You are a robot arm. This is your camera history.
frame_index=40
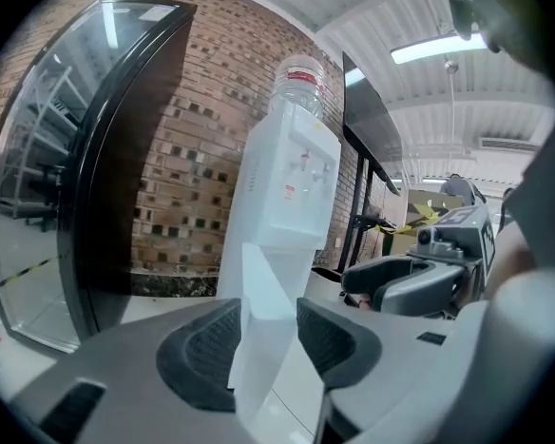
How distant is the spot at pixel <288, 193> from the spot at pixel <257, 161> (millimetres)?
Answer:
154 millimetres
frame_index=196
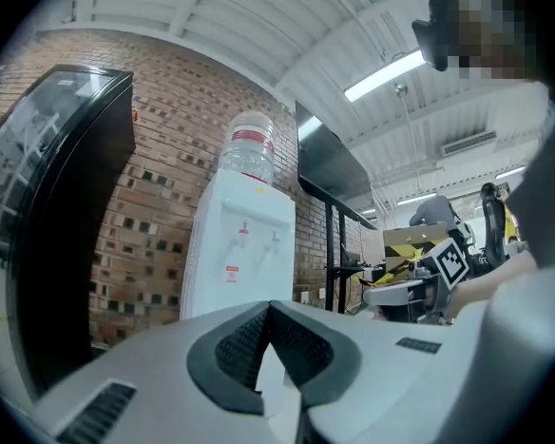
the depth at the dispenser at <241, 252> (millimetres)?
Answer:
393 millimetres
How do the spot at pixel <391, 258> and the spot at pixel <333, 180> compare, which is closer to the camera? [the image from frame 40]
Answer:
the spot at pixel <391, 258>
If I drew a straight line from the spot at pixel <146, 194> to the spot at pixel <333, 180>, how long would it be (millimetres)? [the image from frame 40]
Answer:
782 millimetres
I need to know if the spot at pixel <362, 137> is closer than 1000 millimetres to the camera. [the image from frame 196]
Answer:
no
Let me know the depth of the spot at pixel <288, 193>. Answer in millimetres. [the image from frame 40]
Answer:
446 millimetres
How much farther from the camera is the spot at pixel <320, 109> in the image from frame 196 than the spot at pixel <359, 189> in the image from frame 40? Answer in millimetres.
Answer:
1104 millimetres
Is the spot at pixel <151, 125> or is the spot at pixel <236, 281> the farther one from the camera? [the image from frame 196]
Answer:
the spot at pixel <151, 125>
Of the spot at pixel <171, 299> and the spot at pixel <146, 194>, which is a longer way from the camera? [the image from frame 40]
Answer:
the spot at pixel <171, 299>
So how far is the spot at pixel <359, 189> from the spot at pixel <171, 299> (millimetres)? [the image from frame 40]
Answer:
1393 millimetres
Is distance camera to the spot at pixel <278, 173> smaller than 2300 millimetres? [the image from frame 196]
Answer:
yes
